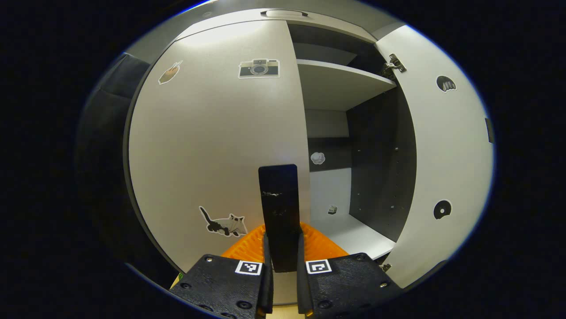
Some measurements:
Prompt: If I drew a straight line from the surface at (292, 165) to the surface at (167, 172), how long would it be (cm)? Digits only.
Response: 14.4

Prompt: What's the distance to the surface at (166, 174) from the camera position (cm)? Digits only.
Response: 12.5

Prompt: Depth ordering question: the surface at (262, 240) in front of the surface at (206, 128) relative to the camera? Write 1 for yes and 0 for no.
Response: 1

